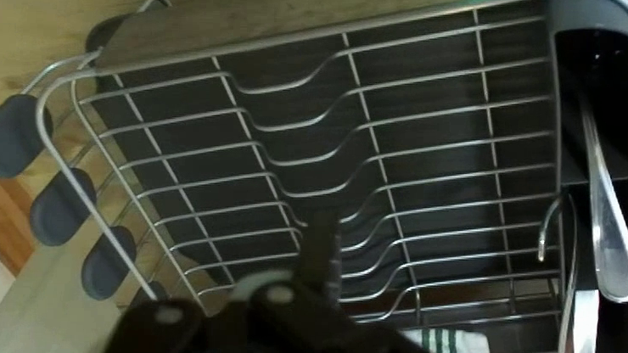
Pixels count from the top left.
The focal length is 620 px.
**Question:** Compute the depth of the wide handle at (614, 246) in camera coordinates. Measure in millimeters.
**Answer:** 321mm.

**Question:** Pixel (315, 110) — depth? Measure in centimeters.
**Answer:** 43.8cm.

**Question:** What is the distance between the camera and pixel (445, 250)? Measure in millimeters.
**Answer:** 531mm.

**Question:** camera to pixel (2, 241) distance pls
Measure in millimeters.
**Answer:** 2188mm.

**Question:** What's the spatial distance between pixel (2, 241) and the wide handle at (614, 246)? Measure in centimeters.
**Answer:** 221.4cm.

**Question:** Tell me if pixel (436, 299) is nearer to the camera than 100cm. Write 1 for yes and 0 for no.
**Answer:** 1

